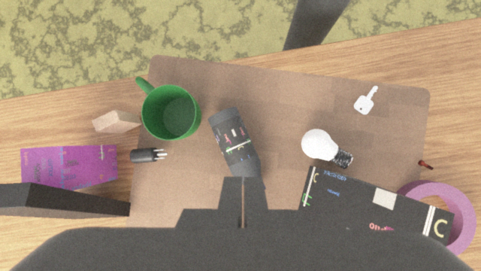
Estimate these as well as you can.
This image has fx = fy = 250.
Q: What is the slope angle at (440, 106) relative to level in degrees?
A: 0 deg.
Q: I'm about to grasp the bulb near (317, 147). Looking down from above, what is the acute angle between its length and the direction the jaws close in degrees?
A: 31 deg.
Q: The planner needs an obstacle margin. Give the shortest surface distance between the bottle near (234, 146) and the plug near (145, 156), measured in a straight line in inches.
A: 3.2 inches.
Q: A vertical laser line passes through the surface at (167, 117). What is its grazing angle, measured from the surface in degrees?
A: 90 deg.
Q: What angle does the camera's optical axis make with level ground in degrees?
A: 87 deg.
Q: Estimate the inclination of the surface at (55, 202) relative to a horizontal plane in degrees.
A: 90 deg.
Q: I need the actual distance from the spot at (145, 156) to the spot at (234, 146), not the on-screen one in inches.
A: 5.5 inches.
